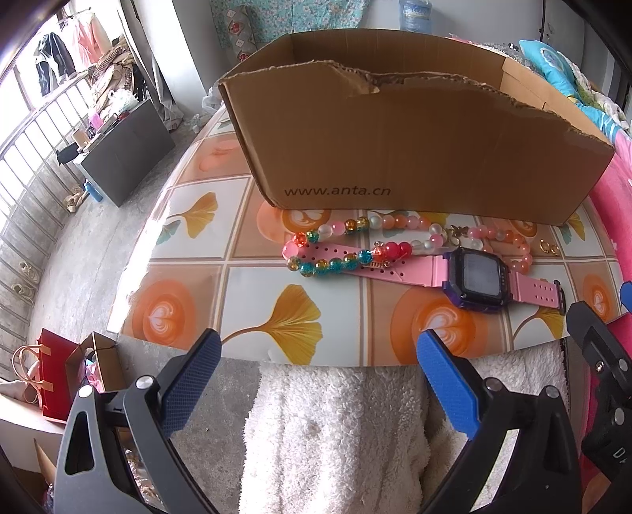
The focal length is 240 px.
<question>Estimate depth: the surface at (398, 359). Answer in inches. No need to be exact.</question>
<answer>5 in.</answer>
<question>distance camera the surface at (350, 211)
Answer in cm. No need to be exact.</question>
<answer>19 cm.</answer>
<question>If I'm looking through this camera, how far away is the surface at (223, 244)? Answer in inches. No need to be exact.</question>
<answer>7 in.</answer>
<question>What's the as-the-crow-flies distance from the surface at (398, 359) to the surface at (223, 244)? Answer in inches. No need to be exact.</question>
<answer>6 in.</answer>
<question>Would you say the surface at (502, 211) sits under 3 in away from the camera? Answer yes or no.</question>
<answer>No.</answer>
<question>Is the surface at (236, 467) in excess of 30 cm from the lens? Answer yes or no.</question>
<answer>Yes.</answer>
